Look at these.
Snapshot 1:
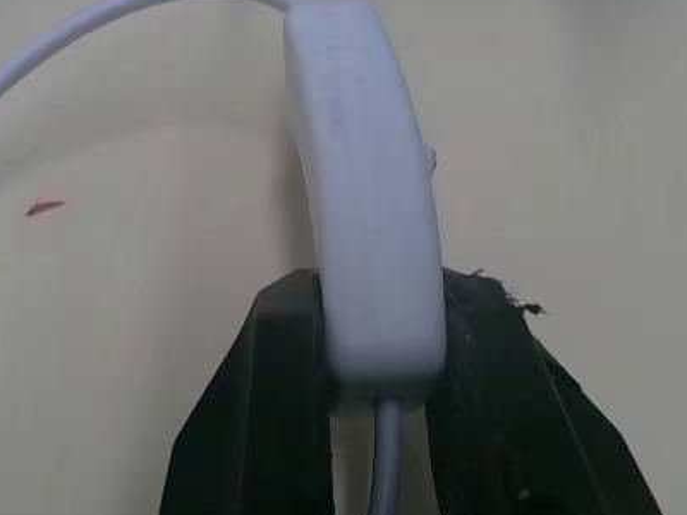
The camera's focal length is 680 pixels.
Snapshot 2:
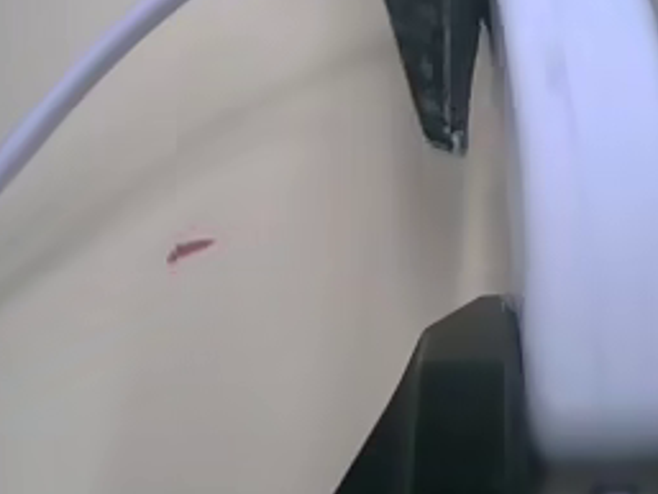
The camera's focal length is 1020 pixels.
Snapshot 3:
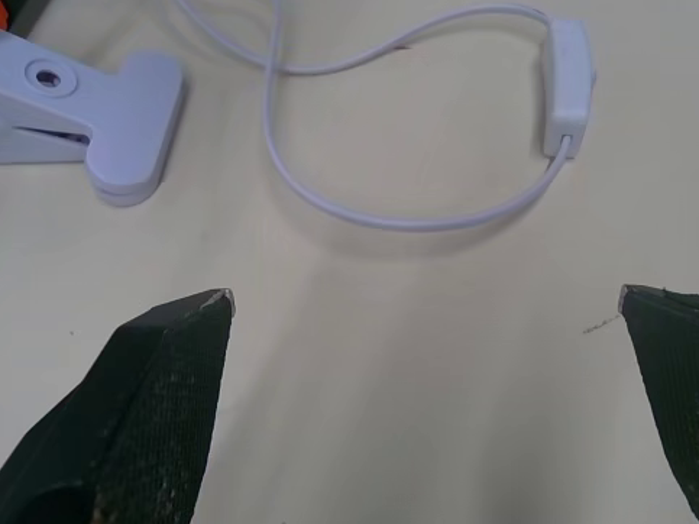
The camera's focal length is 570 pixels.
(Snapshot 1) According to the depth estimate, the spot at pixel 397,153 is 8.0 centimetres from the camera.
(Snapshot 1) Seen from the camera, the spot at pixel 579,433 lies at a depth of 6.7 centimetres.
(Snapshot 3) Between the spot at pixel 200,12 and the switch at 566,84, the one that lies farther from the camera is the spot at pixel 200,12.
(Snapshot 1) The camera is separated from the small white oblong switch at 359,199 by 7.8 centimetres.
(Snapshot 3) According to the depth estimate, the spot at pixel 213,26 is 27.3 centimetres from the camera.
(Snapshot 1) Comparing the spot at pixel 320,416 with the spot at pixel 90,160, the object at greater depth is the spot at pixel 90,160.
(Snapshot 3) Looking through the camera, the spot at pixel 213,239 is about 21.5 centimetres away.
